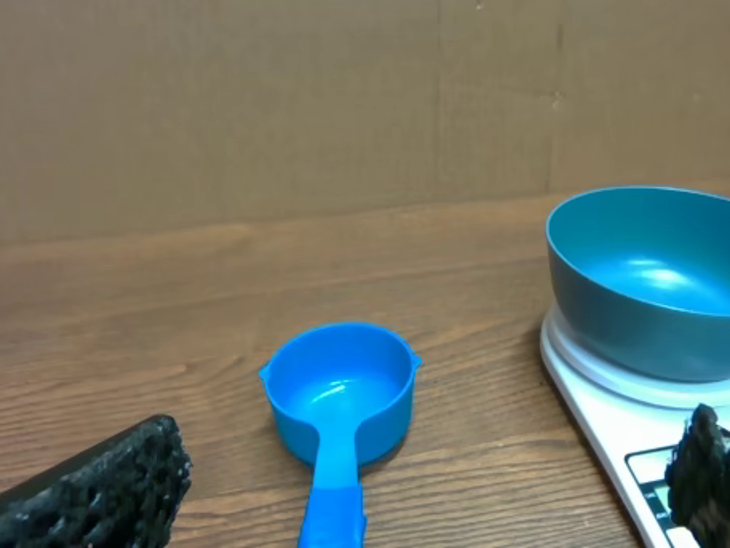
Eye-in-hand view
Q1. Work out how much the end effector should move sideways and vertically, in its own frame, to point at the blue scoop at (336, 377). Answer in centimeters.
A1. left by 6.8 cm and down by 14.8 cm

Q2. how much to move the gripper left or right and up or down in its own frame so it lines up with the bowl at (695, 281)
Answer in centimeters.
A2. right by 19.3 cm and down by 11.2 cm

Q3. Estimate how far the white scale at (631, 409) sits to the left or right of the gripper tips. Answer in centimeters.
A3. right by 11.4 cm

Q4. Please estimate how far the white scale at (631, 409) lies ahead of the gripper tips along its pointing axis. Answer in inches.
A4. 6.5 in

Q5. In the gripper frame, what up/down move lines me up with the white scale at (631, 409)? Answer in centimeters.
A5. down by 14.1 cm

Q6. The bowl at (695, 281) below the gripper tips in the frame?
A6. no

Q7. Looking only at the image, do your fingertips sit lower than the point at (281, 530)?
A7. no

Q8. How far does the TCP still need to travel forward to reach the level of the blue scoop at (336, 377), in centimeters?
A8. 20.4 cm

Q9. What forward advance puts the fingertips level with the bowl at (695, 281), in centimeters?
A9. 27.2 cm

